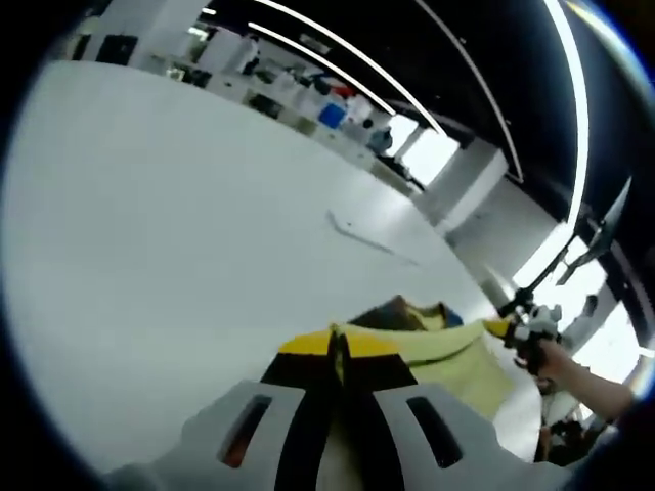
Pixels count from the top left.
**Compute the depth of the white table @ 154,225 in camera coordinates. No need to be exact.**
128 mm.

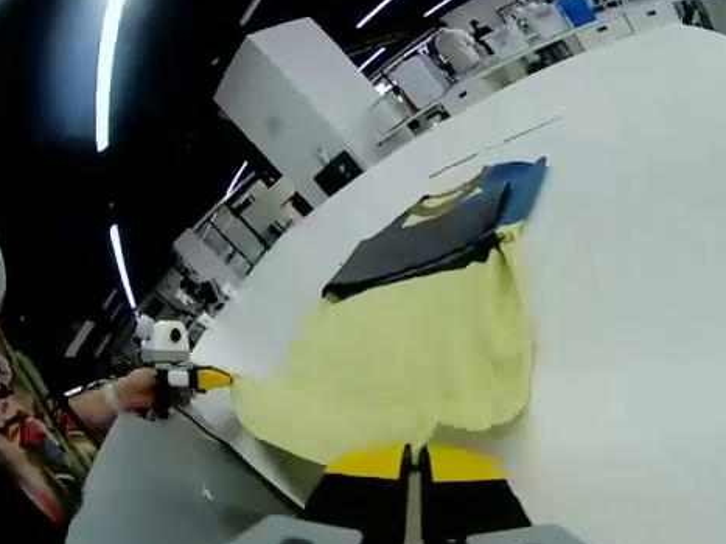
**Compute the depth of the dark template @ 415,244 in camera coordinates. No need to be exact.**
382 mm.

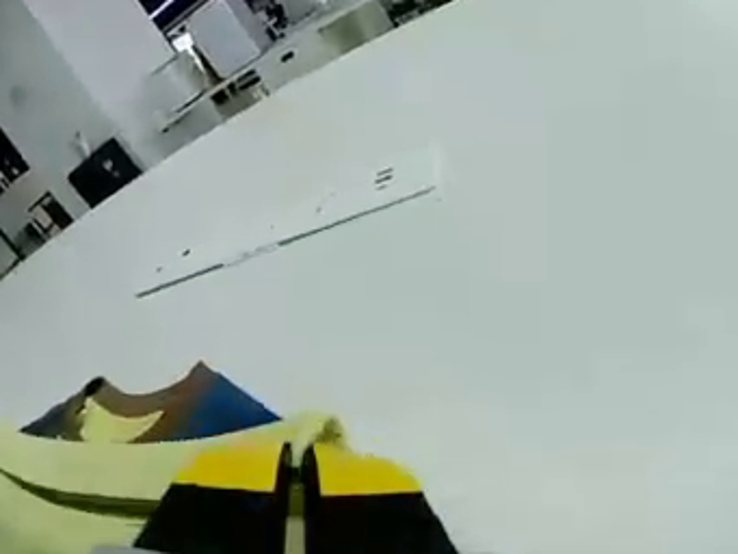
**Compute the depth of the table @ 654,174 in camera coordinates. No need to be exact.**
183 mm.

